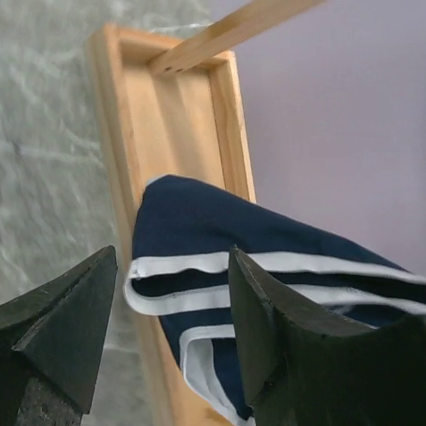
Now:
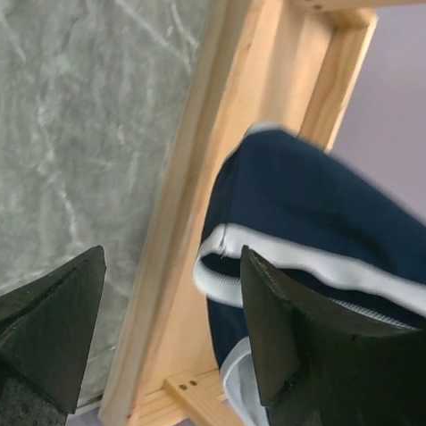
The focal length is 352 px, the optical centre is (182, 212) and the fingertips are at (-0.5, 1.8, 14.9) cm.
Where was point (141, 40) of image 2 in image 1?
[54, 166]
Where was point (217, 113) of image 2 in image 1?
[131, 188]
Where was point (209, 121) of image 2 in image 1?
[129, 195]
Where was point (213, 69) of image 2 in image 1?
[115, 158]
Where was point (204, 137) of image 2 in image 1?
[131, 209]
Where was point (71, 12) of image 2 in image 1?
out of view
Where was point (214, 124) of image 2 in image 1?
[133, 196]
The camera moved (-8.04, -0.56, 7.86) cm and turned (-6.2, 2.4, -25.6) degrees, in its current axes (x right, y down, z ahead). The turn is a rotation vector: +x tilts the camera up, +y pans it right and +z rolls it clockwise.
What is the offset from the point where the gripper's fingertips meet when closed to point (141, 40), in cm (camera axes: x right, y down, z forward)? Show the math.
Match in image 1: (54, 166)
Lens distortion: small
Corrected for the turn = (54, 166) rotated by (6.2, -2.4, 25.6) degrees = (76, 70)
Parallax in x = 76 - 141 = -65 px
Pixels from centre = 76 - 182 = -106 px
Depth = (focal length * move right - pixels from centre * move ahead) / parallax = (352 * (-8.04) - (-106) * 7.86) / (-65) = (-2830.08 - (-833.16)) / (-65) = -1996.92 / (-65) = 30.7 cm
Right of the camera: about -3.6 cm
Down from the camera: about -15.2 cm
Offset = (right, down, depth) - fingertips = (-3.6, -15.2, 30.7) - (-0.5, 1.8, 14.9) = (-3.1, -17.0, 15.8) cm
Between the fingers? no
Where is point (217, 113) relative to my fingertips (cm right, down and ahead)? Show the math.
Match in image 1: (131, 188)
Lens distortion: small
Corrected for the turn = (131, 188) rotated by (6.2, -2.4, 25.6) degrees = (140, 127)
Parallax in x = 140 - 217 = -77 px
Pixels from centre = 140 - 182 = -42 px
Depth = (focal length * move right - pixels from centre * move ahead) / parallax = (352 * (-8.04) - (-42) * 7.86) / (-77) = (-2830.08 - (-330.12)) / (-77) = -2499.96 / (-77) = 32.5 cm
Right of the camera = (x - centre x) * depth / focal length = (217 - 182) * 32.5 / 352 = 3.2 cm
Down from the camera = (y - centre y) * depth / focal length = (113 - 212) * 32.5 / 352 = -9.1 cm
Offset = (right, down, depth) - fingertips = (3.2, -9.1, 32.5) - (-0.5, 1.8, 14.9) = (3.7, -10.9, 17.6) cm
Between the fingers? no
